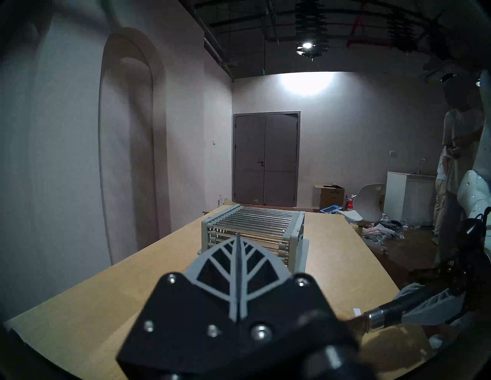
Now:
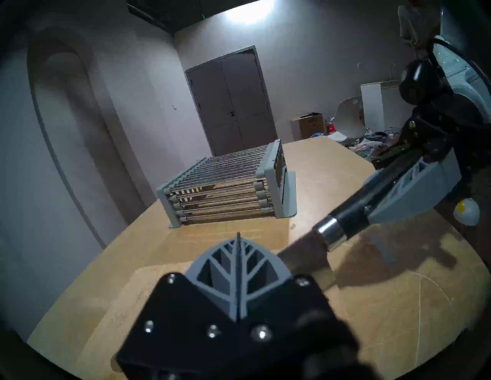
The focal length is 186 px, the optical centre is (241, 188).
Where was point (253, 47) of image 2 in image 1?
[298, 113]
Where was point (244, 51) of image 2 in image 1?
[289, 114]
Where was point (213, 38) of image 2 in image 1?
[266, 94]
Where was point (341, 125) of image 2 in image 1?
[360, 206]
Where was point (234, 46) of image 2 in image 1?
[282, 107]
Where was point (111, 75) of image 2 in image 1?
[173, 99]
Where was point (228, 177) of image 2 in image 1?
[258, 231]
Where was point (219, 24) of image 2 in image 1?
[275, 84]
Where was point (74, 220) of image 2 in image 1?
[95, 210]
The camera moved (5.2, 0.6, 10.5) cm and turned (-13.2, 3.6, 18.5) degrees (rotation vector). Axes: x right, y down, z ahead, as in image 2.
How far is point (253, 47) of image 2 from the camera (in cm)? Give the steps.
In image 1: (298, 113)
Lens distortion: too large to triangulate
Estimated depth ≈ 341.7 cm
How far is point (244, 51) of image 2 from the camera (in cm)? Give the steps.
In image 1: (289, 114)
Lens distortion: too large to triangulate
Estimated depth ≈ 347.0 cm
